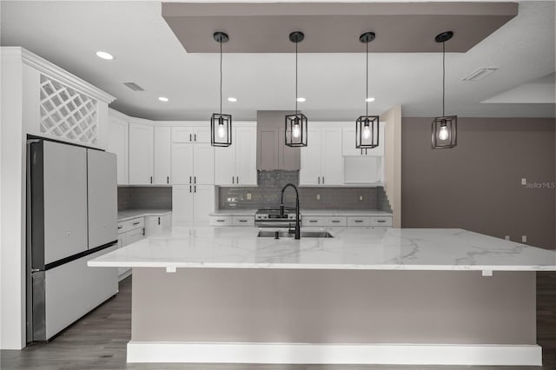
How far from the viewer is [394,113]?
176 inches

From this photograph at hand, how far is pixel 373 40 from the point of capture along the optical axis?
7.56 feet

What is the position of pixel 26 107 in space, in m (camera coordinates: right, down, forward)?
(-2.08, -0.64, 2.40)

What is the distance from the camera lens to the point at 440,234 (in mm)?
2645

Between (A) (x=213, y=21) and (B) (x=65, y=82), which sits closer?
(A) (x=213, y=21)

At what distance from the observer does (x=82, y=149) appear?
285cm

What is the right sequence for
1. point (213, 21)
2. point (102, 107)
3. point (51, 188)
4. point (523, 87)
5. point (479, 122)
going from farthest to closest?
point (479, 122), point (523, 87), point (102, 107), point (51, 188), point (213, 21)

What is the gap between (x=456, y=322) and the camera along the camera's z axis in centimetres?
217

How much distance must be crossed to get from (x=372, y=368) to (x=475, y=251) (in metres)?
1.12

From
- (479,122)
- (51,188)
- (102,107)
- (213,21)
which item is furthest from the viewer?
(479,122)

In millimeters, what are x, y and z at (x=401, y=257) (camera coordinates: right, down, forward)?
(784, 459, 1843)

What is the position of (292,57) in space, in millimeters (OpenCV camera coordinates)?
(137, -1215, 2779)

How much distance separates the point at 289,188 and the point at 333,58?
9.07 ft

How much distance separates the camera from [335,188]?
5285mm

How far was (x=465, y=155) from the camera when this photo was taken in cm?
528

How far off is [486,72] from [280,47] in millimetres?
2321

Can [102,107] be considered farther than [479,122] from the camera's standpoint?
No

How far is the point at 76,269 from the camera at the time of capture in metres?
2.77

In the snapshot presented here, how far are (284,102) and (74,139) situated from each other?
2.68m

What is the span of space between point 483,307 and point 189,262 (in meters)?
2.14

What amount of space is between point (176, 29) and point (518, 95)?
4.76 metres

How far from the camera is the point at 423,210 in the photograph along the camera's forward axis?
530 cm

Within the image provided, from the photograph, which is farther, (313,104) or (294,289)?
(313,104)
